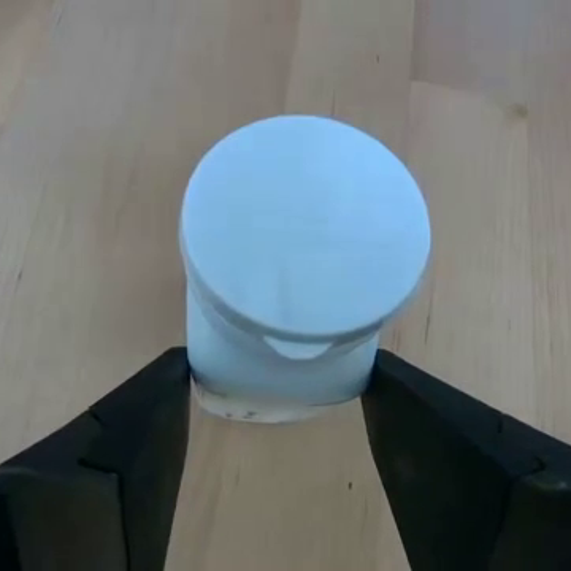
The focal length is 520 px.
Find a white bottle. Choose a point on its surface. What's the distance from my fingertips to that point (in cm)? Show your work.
Where the fingertips would meet: at (279, 379), depth ~ 11.0 cm
White bottle: at (306, 230), depth ~ 7.9 cm
Ahead = object depth - fingertip depth = 7.9 - 11.0 = -3.1 cm
Right of the fingertips ~ 0.1 cm
Down from the fingertips ~ -2.8 cm
Distance = sqrt(ahead**2 + right**2 + down**2) = sqrt((-3.1)**2 + 0.1**2 + (-2.8)**2) = 4.2 cm
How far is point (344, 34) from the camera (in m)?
0.202
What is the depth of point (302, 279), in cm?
7.7
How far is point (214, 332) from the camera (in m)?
0.089
